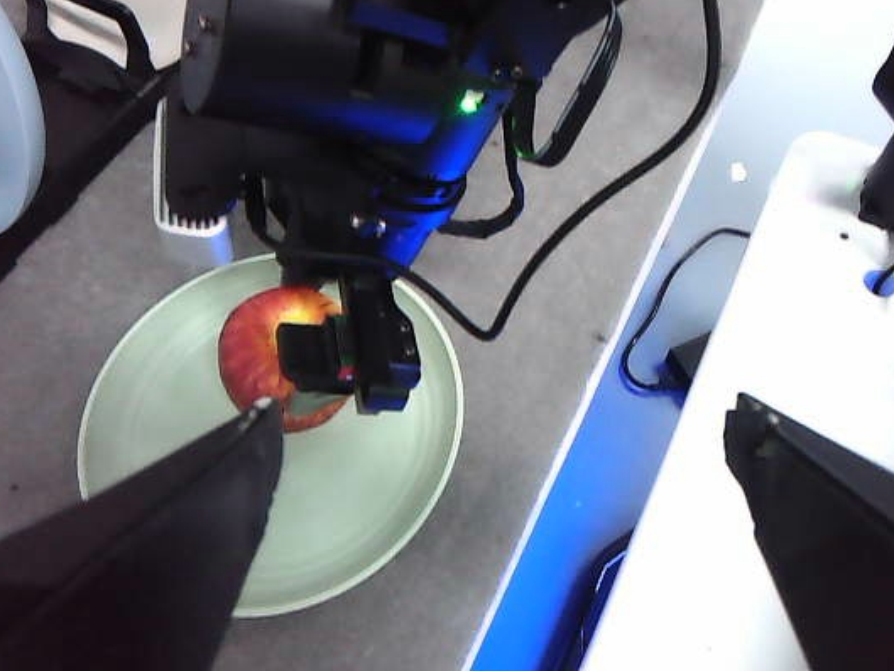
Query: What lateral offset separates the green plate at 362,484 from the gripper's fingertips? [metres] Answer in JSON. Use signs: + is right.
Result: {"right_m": -0.077}
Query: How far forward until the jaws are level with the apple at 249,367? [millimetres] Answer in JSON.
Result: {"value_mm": 173}
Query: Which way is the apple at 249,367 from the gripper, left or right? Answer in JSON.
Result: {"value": "left"}
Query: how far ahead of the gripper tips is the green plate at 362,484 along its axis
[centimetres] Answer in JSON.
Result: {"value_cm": 22.7}
